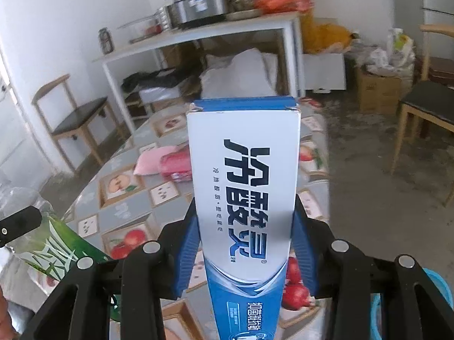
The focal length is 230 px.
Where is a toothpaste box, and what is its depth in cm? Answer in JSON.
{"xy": [243, 141], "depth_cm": 9.2}
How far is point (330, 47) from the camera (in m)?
1.64
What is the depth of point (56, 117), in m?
1.32
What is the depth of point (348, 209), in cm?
90.6
